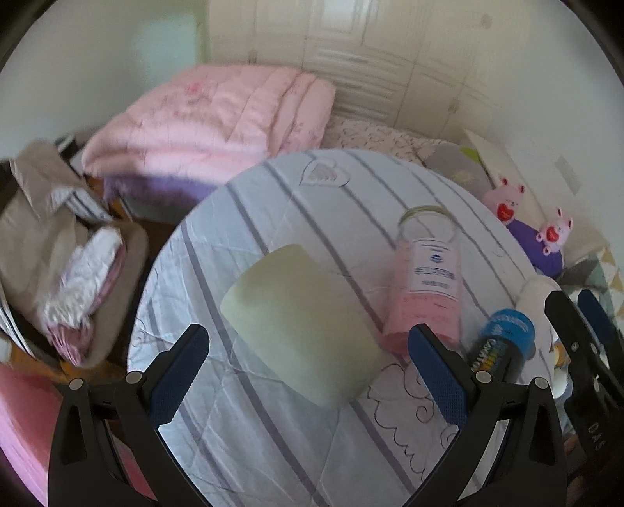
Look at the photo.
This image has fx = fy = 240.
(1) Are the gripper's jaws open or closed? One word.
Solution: Open
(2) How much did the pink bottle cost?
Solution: I can't tell its price from the photo.
(3) From where the camera stands, is the spot at pixel x=418, y=375 or the spot at pixel x=463, y=212 closer? Format: JSON
Solution: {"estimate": "spot at pixel x=418, y=375"}
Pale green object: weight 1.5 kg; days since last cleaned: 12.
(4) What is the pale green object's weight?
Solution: The pale green object weighs 1.5 kg.
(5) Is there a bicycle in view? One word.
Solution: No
